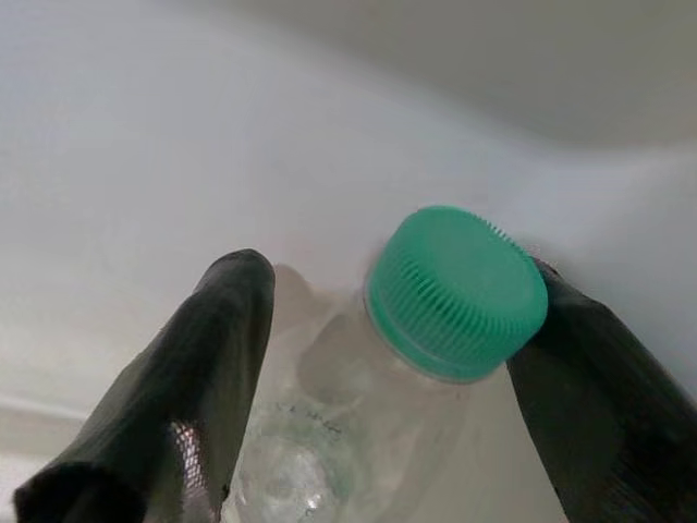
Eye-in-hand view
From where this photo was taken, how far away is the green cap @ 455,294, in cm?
7.0 centimeters.
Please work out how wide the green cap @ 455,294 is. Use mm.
28 millimeters.
